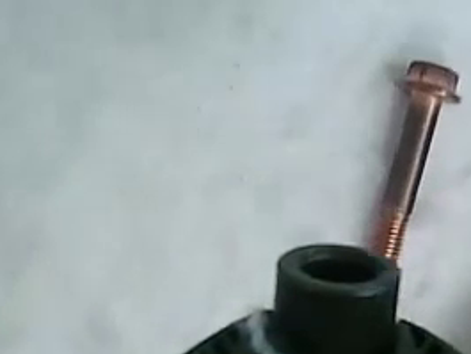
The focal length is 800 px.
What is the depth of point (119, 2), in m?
0.218
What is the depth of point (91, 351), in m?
0.223
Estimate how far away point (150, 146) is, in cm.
22.1
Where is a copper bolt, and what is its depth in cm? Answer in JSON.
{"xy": [432, 84], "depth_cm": 22.0}
